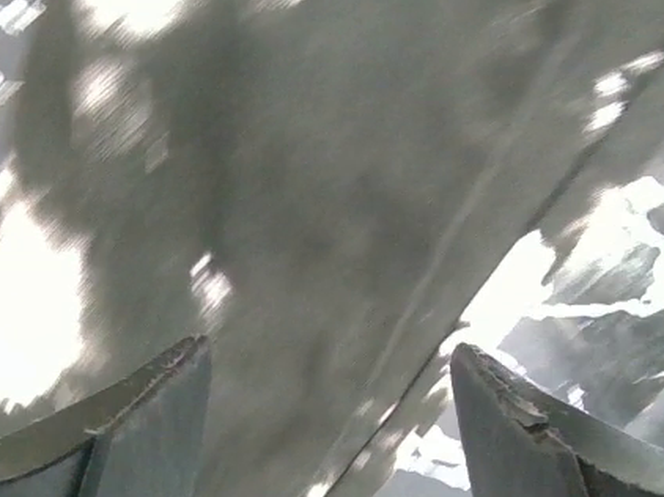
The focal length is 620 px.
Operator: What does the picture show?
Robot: A blurry close-up of a dark grey surface with bright, shiny white patches, seen between two gripper fingers.
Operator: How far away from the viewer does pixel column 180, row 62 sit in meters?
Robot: approximately 0.189 meters
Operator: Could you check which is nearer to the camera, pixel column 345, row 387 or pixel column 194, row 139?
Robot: pixel column 194, row 139
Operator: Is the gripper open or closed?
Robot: The gripper is open.
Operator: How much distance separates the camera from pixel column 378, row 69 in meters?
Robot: approximately 0.186 meters
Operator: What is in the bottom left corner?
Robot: It is a dark grey gripper finger with a worn edge.
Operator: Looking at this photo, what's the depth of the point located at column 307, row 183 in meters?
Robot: approximately 0.201 meters
